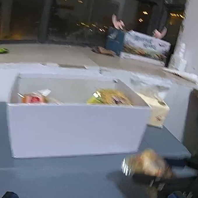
viewer distance to the spot at (47, 36) (millimetres)	1010
the spot at (75, 168) range from camera (millimetres)	322
the spot at (134, 140) or the spot at (192, 74) nearer camera	spot at (134, 140)
sensor-to-spot at (161, 118) distance (millimetres)	534
the spot at (168, 183) distance to camera (millimetres)	200
lens-to-spot at (67, 12) distance (millimetres)	983
the spot at (47, 36) to the spot at (134, 140) straight line (millimetres)	873
